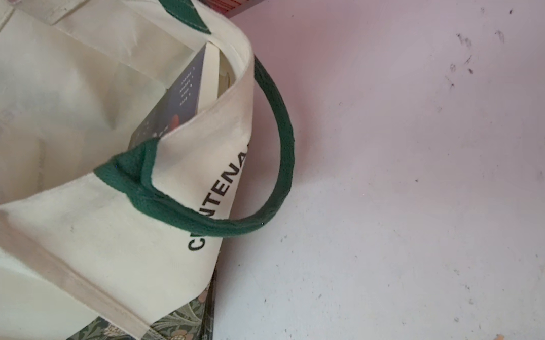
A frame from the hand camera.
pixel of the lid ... Can't see any lid.
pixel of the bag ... <60, 153>
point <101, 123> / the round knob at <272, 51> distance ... No round knob visible.
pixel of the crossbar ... Not in frame.
